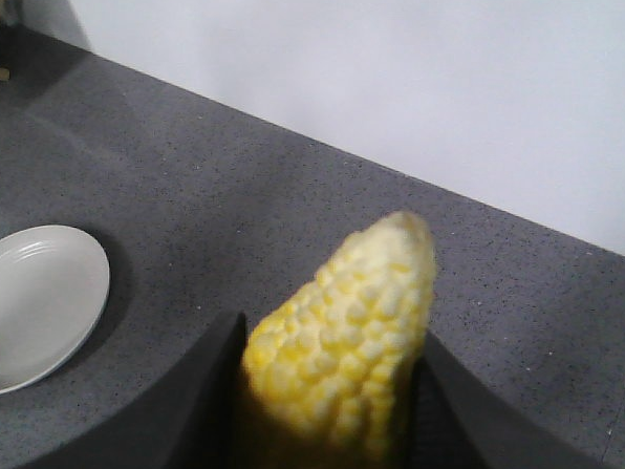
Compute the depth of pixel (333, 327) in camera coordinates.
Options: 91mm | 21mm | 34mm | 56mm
91mm

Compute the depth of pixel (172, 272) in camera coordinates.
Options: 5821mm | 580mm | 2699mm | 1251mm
580mm

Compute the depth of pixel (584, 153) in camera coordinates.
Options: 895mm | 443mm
443mm

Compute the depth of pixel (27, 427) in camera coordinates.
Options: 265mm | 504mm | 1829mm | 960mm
504mm

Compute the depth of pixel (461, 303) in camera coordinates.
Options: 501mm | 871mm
501mm

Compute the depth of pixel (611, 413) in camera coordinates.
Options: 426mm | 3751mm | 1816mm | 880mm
426mm

